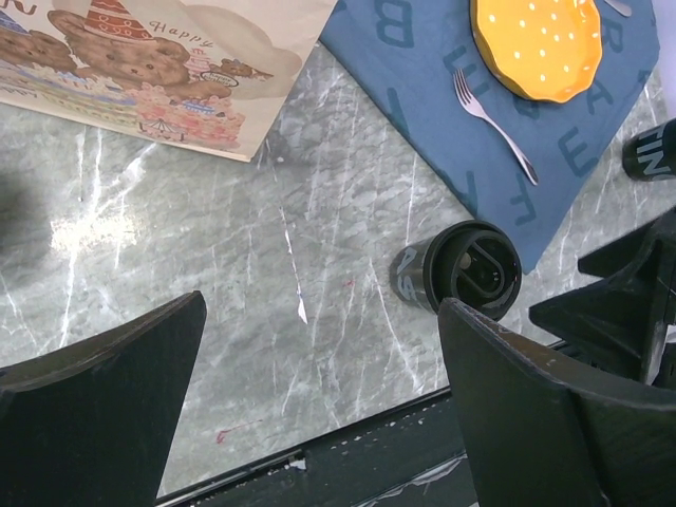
Query: Where, left or right, would the cup be in a top-bottom flipped copy of the picture?
Result: Right.
Query: Would a sideways shift to the camera's right take the gripper away from or toward the cup?
Result: Toward.
